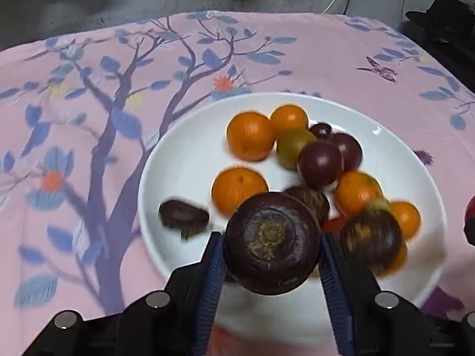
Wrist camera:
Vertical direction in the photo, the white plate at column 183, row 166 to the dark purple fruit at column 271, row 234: down.
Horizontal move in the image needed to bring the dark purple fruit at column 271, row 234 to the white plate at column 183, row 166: left.
